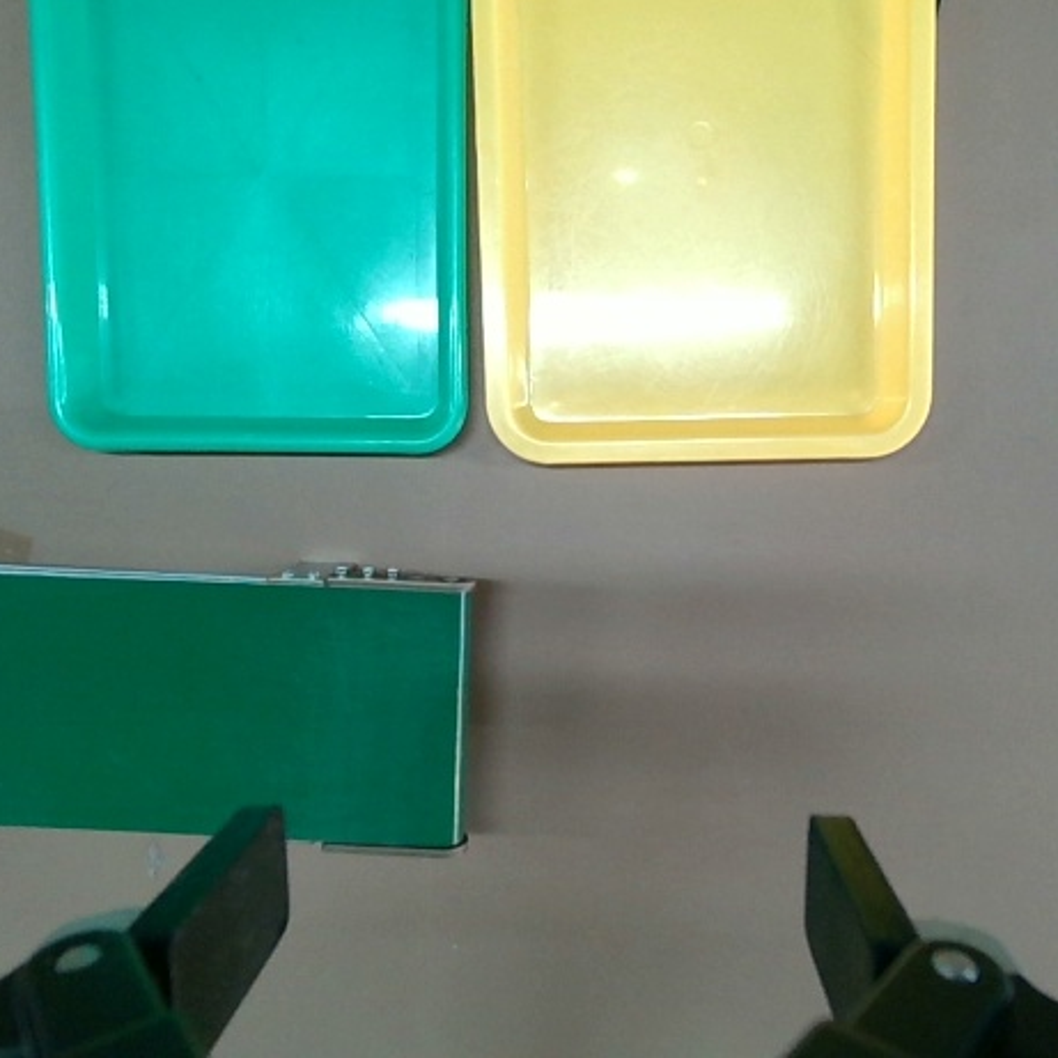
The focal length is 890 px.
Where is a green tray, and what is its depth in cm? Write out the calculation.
Position in the image: (253, 115)
Opposite edges: (42, 205), (464, 205)
Apparent size = 464 - 42 = 422 px
True size ≈ 25.0 cm
Depth = focal length · true size / apparent size = 890 · 25.0 / 422 = 52.7 cm
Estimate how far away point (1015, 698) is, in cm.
56.8
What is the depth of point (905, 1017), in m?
0.094
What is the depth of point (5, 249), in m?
0.545
